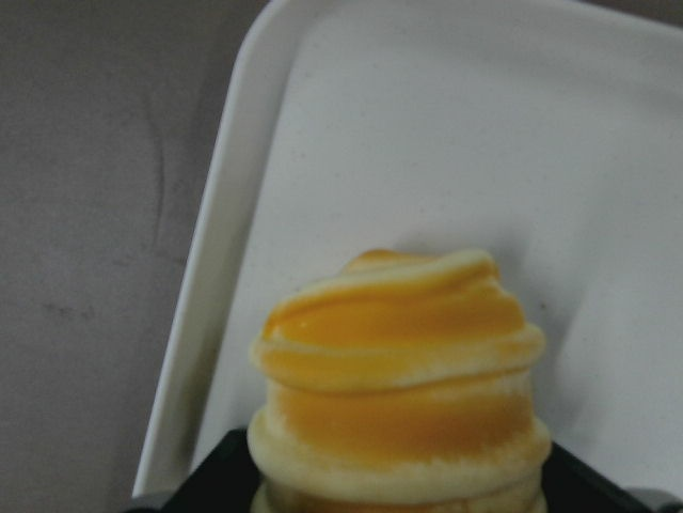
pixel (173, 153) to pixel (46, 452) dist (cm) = 9.6
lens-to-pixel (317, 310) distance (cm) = 10.7
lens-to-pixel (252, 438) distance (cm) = 10.9
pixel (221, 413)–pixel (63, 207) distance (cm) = 7.1
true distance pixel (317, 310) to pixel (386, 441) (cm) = 3.0
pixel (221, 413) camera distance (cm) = 13.6
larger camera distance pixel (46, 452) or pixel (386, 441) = pixel (46, 452)
